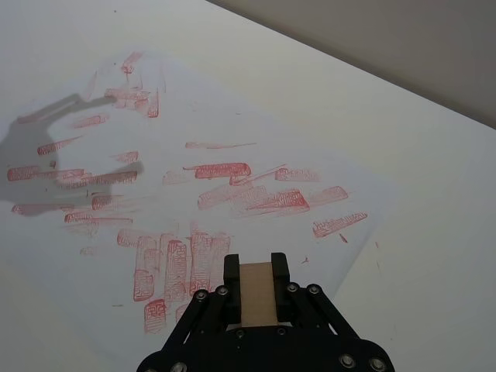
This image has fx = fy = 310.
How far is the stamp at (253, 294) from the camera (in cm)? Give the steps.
True size ≈ 1.7 cm
Opposite edges: (240, 295), (274, 293)
Size in pixels = √((274 - 240)² + (295 - 293)²) = 34 px
Depth = focal length × true size / size in pixels = 310 × 1.7 / 34 = 15.5 cm
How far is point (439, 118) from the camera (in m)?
0.243
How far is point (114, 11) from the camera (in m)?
0.328
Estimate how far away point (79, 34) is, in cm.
31.0
